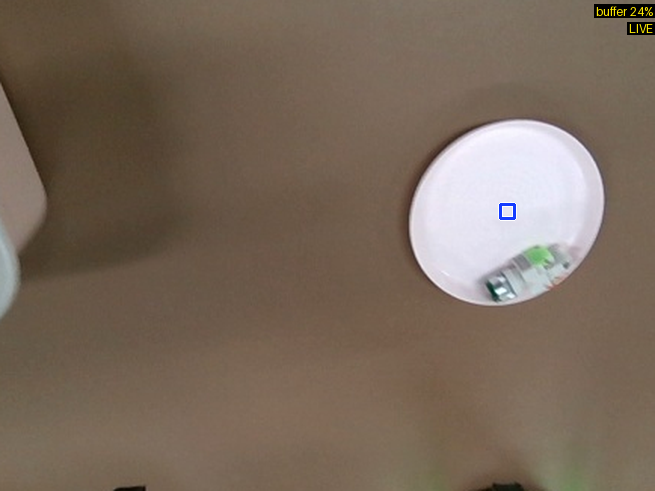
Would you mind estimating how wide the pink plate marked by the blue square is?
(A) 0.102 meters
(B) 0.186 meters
B
